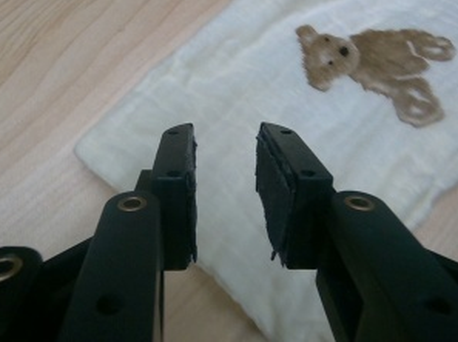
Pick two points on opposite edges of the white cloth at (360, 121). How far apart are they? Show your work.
True size ≈ 14.6 cm
Endpoints: (234, 0), (438, 195)
Size in the image = √((438 − 234)² + (195 − 0)²) = 282 px
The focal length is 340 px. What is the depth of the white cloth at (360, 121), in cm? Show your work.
Distance = focal length × true size / size in the image = 340 × 14.6 / 282 = 17.6 cm
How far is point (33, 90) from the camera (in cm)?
16.7
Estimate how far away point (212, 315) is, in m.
0.134
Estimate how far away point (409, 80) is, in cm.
17.7
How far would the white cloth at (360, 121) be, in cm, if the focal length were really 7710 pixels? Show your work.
Distance = focal length × true size / size in the image = 7710 × 14.6 / 282 = 399.2 cm
